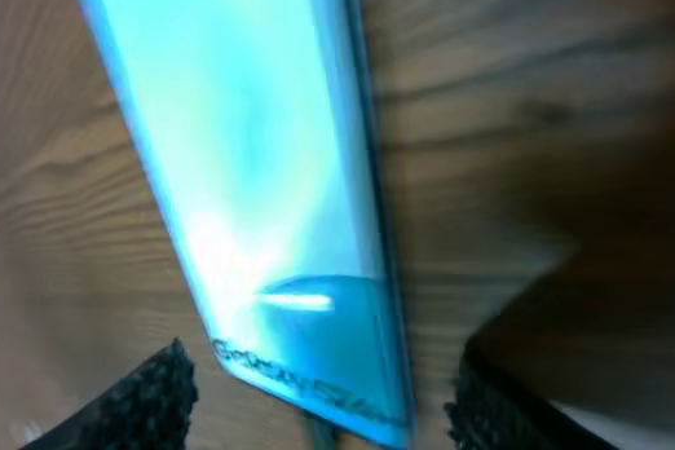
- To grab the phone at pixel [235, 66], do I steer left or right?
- Left.
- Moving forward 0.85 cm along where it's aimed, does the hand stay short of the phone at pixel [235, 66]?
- Yes.
